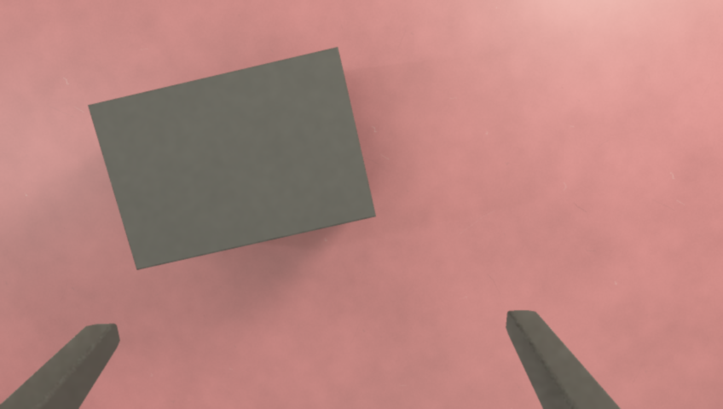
| point <164, 74> depth (from camera) | 29.8 cm |
| measured distance point <164, 74> to the box at <234, 158> | 11.2 cm |
| distance from camera to the box at <234, 158> | 22.5 cm |
| real distance point <631, 371> to point <465, 37> | 24.2 cm |
| depth of point <465, 37> | 29.6 cm |
| measured depth of point <631, 371> | 32.6 cm |
| point <343, 329> camera depth | 32.1 cm |
